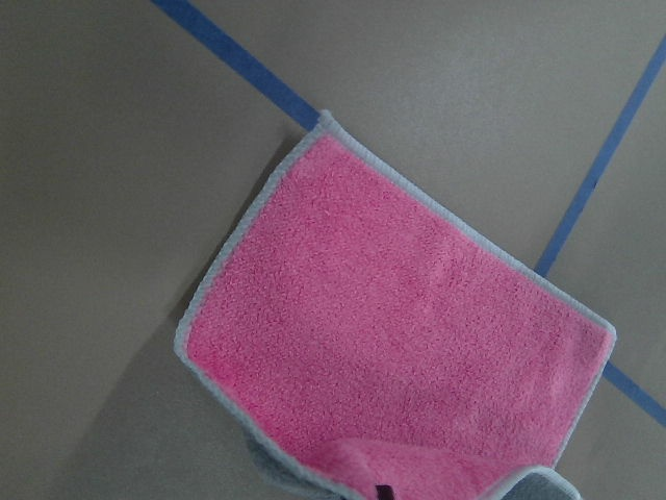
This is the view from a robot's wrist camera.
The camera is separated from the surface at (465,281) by 261 mm.
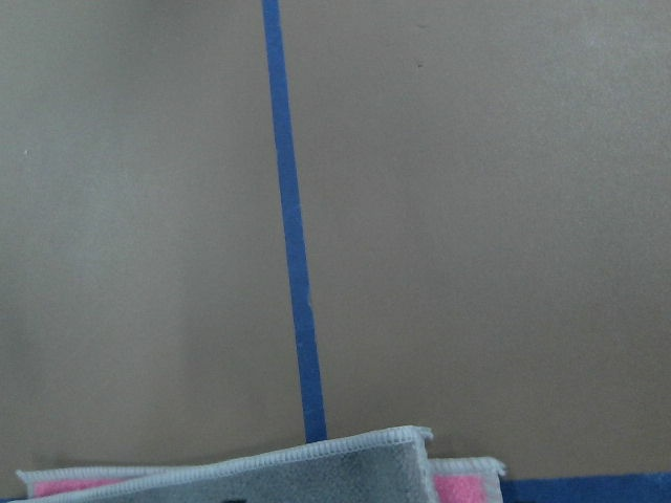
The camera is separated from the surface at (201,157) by 268 mm.
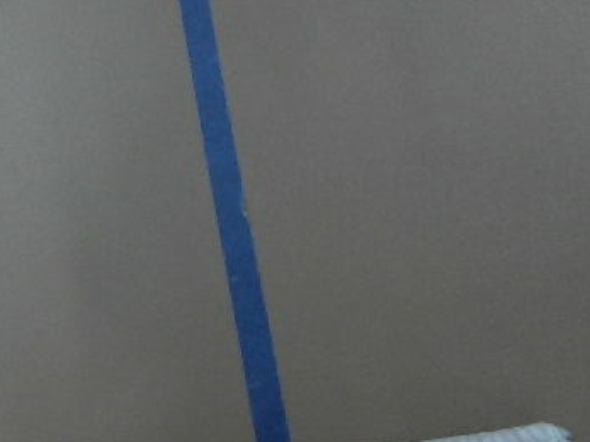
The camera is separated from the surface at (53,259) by 255 mm.
